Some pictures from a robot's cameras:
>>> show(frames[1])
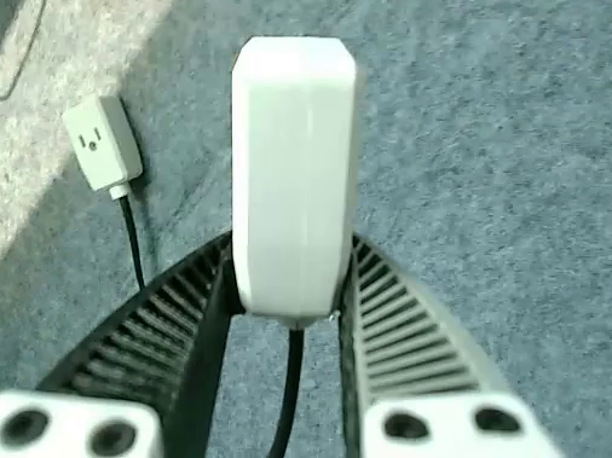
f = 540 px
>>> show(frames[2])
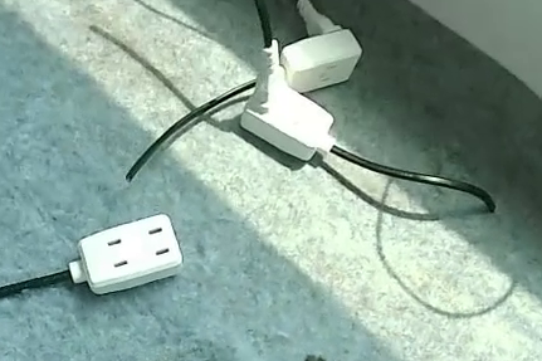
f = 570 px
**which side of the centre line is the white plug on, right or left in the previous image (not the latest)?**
left

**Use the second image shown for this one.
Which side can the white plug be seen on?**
left

